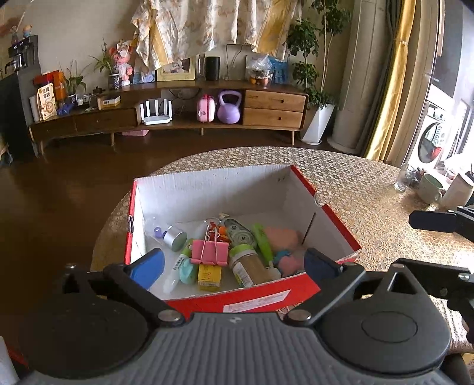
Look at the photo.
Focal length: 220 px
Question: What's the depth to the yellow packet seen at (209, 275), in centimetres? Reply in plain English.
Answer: The depth of the yellow packet seen at (209, 275) is 28.6 cm.

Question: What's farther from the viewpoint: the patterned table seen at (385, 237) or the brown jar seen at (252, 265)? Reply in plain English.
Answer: Between the patterned table seen at (385, 237) and the brown jar seen at (252, 265), the one lying at greater depth is the patterned table.

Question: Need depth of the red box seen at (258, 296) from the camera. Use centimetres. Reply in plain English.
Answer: Measured from the camera, the red box seen at (258, 296) is 22.0 cm away.

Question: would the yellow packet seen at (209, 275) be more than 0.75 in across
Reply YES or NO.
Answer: YES

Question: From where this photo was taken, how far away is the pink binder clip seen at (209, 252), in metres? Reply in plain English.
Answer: The camera is separated from the pink binder clip seen at (209, 252) by 0.298 m.

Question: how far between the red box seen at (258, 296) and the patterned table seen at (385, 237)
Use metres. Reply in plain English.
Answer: In the real scene, the red box seen at (258, 296) and the patterned table seen at (385, 237) are separated by 0.355 m, point to point.

